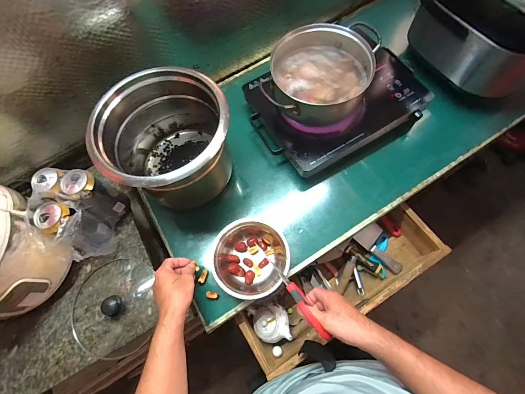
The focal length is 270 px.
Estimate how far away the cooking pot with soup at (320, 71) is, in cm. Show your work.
Endpoints: (260, 80), (372, 80)
Physical size ~ 26.2 cm
Apparent size = 372 - 260 = 112 px
Distance from the camera = focal length * physical size / apparent size = 270 * 26.2 / 112 = 63.2 cm
